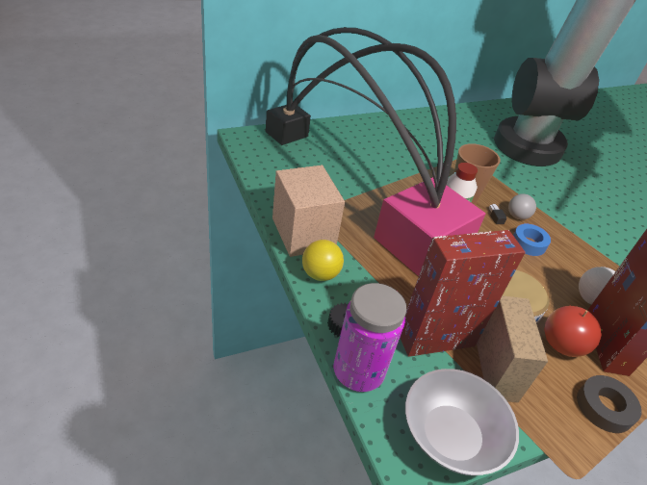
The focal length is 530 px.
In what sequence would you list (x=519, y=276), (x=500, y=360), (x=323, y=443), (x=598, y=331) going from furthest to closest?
1. (x=323, y=443)
2. (x=519, y=276)
3. (x=598, y=331)
4. (x=500, y=360)

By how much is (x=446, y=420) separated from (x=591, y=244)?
17.52 inches

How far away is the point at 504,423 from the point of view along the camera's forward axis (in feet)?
1.92

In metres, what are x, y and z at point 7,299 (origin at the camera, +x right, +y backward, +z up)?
(-0.969, -1.607, -0.175)

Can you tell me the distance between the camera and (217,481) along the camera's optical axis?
1.30 metres

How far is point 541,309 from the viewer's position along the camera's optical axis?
70.2cm

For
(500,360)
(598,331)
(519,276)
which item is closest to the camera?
(500,360)

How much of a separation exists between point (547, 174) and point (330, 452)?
34.39 inches

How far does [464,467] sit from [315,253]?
30.8 centimetres

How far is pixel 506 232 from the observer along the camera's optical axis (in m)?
0.59

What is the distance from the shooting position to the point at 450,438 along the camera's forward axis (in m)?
0.59

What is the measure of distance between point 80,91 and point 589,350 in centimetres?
254.2

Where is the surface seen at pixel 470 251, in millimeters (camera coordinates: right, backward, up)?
(154, -559, -10)

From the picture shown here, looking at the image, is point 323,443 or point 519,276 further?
point 323,443

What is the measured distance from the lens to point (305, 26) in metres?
0.95

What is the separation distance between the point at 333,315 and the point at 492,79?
80.5cm

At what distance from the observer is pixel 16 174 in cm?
203.5

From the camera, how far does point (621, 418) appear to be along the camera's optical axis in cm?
61.5

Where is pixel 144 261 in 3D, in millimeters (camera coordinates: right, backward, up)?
(-606, -1791, -64)

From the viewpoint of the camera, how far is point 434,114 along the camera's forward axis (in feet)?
2.51

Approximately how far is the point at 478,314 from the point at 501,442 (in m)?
0.14

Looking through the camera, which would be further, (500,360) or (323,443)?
(323,443)
